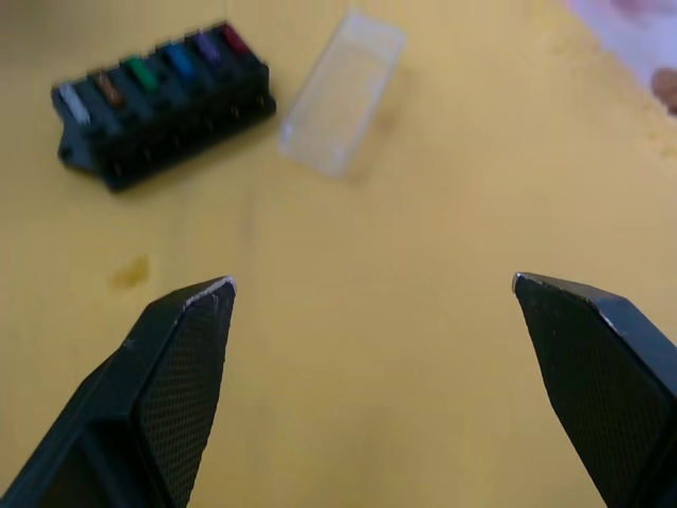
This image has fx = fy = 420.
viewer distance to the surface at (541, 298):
0.092 metres.
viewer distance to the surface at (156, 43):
0.223 metres.
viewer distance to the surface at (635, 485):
0.063 metres.
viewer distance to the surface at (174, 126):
0.190 metres.
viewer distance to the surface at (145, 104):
0.181 metres.
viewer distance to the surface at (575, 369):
0.077 metres.
